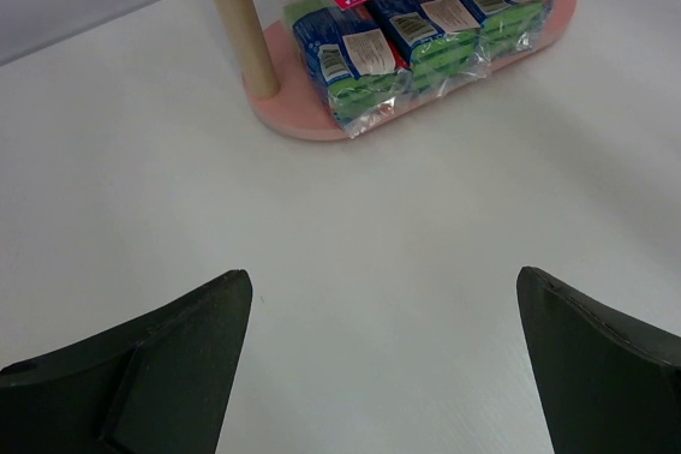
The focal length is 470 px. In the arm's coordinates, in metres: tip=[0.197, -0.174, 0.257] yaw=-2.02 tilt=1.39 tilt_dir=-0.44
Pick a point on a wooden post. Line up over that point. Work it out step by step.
Wooden post: at (243, 34)
Going straight down, the gripper lands at: (394, 401)
Error right in the picture ≈ -0.123 m
Error up in the picture ≈ 0.271 m
Picture right, in the arm's axes = (cos(yaw), sin(yaw)) = (cos(-2.02), sin(-2.02)) = (-0.434, -0.901)
Picture up, in the arm's axes = (-sin(yaw), cos(yaw)) = (0.901, -0.434)
Move = error right · picture right + error up · picture up = -0.123 · (-0.434, -0.901) + 0.271 · (0.901, -0.434) = (0.298, -0.007) m
New position = tip + move = (0.197, -0.174) + (0.298, -0.007) = (0.495, -0.181) m
Distance to move = √(0.298² + (-0.007)²) = 0.298 m
Lined up before the move (within 0.02 m)? 0.298 ≥ 0.02, so no
